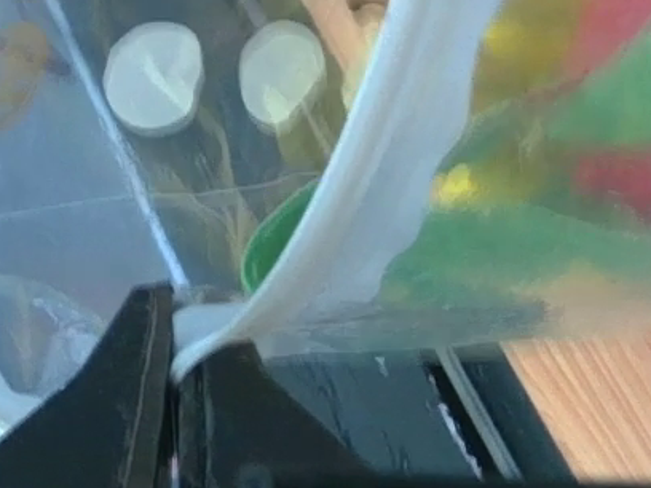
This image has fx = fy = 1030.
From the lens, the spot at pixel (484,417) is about 0.431 m away.
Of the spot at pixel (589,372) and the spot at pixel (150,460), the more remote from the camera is the spot at pixel (589,372).
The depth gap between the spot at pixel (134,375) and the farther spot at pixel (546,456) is 0.308 m.
